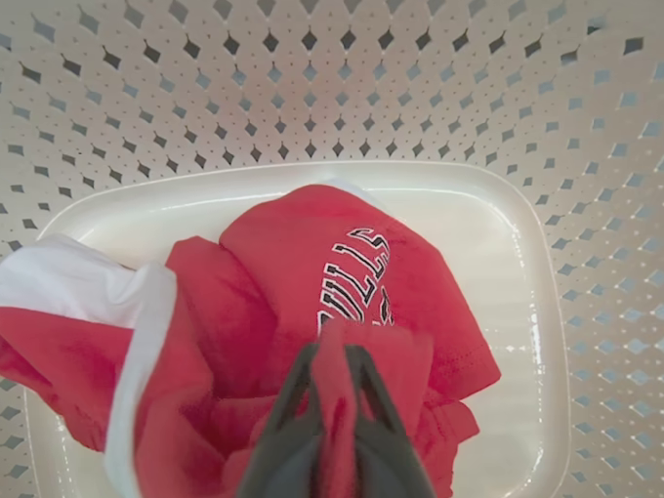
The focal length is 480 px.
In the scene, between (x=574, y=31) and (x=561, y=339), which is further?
(x=561, y=339)

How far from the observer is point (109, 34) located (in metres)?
0.13

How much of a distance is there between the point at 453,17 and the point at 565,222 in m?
0.08

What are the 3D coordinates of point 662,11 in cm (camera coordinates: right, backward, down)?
(7.9, -11.0, -5.7)

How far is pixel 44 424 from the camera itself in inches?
8.14

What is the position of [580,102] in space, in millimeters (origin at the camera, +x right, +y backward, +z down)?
(74, -139, -43)

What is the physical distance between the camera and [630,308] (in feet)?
0.48

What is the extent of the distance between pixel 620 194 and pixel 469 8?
0.237 ft

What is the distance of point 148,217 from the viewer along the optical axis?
0.22 metres

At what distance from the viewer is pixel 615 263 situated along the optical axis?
152 mm

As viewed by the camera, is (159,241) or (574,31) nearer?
(574,31)

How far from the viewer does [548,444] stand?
0.19 metres

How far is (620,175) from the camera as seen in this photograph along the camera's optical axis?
0.14m

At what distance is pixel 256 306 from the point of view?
0.17m

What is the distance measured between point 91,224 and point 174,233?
3.7cm

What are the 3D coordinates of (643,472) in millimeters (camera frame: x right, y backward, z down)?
(100, -142, 72)

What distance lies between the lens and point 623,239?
146 mm

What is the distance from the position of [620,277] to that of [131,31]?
6.53 inches

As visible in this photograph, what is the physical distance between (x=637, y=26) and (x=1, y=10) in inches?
6.21

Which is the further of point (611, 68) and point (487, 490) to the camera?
point (487, 490)

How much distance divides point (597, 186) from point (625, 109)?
28 mm
